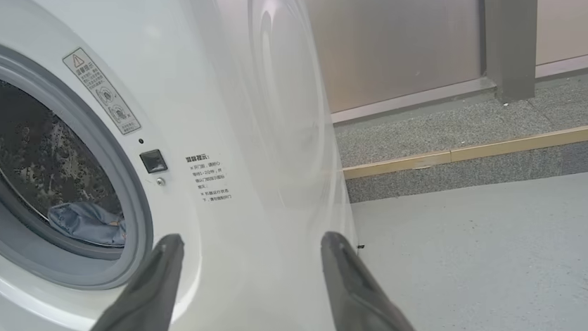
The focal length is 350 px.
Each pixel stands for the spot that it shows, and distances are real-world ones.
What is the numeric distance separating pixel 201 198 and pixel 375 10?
3.268 ft

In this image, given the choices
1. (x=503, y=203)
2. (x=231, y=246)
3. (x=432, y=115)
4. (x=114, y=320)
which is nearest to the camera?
(x=114, y=320)

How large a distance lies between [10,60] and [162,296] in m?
0.345

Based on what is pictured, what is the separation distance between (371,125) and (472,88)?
1.040 ft

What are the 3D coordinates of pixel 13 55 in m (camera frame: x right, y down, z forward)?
(-0.262, -0.104, 0.298)

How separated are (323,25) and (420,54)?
0.319 metres

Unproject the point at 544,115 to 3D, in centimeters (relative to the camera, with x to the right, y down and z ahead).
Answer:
(63.2, -12.6, 95.2)

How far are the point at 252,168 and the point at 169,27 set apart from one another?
0.422ft

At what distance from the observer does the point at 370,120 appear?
3.971 ft

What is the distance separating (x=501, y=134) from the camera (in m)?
0.928

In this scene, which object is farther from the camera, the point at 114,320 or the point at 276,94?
the point at 276,94

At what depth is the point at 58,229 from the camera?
508mm

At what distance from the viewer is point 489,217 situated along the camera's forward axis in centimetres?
83.5

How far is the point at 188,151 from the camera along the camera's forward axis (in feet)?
0.961

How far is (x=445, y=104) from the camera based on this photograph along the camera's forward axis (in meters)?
1.170

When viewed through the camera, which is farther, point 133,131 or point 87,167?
point 87,167

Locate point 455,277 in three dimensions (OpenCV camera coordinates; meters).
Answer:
(0.318, 0.223, 0.707)

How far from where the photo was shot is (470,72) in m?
1.180

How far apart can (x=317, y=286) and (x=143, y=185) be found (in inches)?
10.03

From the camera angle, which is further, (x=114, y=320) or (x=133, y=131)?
(x=133, y=131)

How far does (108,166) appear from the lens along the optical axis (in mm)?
332

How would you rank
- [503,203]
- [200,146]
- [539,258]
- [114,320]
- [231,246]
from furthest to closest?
[503,203], [539,258], [231,246], [200,146], [114,320]

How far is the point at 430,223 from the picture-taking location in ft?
2.831
